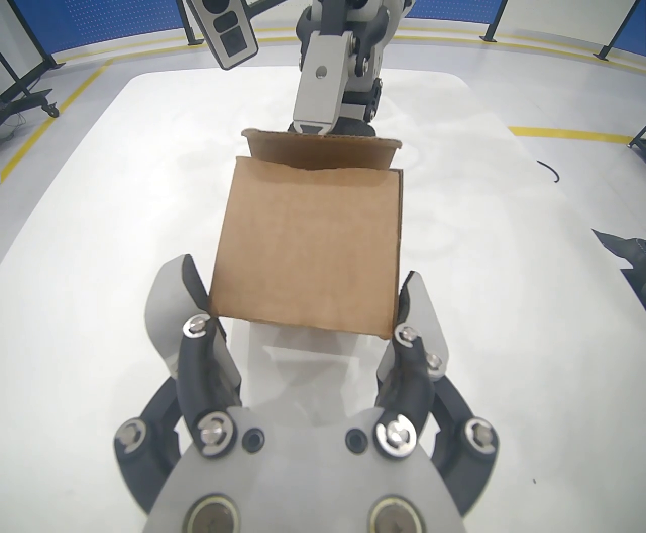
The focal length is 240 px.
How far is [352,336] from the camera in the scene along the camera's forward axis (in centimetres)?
17.4

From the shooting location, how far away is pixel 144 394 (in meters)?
0.150

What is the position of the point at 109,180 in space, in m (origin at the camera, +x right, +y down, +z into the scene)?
(-0.221, -0.100, 0.257)

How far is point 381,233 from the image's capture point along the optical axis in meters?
0.110

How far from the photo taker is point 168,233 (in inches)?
8.65

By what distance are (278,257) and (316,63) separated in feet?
0.307

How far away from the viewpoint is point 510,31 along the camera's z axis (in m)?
2.317

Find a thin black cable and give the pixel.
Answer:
(553, 171)

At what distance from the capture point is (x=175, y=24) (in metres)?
2.069

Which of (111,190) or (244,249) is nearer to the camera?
(244,249)

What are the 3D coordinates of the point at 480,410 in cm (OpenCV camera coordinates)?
(11.1, 9.0, 14.9)

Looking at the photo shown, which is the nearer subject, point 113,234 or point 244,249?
point 244,249

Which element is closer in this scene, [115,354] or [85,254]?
[115,354]

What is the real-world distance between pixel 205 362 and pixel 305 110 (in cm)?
11.5

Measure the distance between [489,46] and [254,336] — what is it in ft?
11.578

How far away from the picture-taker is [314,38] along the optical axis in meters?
0.110

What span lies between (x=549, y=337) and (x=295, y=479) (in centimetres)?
22.4

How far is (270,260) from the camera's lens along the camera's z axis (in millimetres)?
104
